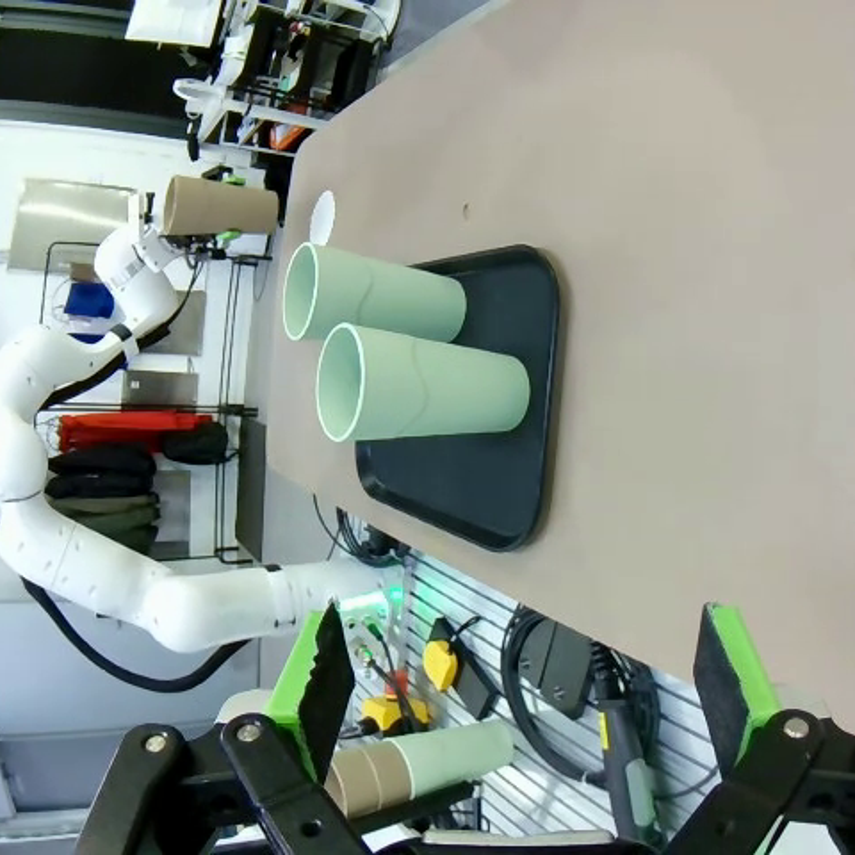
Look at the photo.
### Before I go further, how long is the cup at column 387, row 383? Use inches. Reply in plain English.
The longest measurement of the cup at column 387, row 383 is around 6.8 inches.

### Width of the cup at column 387, row 383 please. Use inches. Reply in plain English.
The real width of the cup at column 387, row 383 is roughly 2.8 inches.

### Say which is nearer to the lens: the black tray or the cup at column 387, row 383. Reply in plain English.
Of the black tray and the cup at column 387, row 383, the lower depth value goes to the cup.

